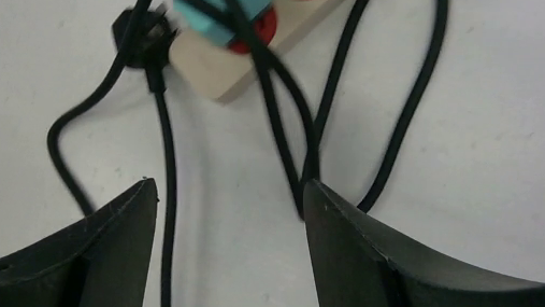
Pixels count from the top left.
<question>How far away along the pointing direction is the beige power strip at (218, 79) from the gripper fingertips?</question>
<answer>The beige power strip at (218, 79): 10.3 centimeters.</answer>
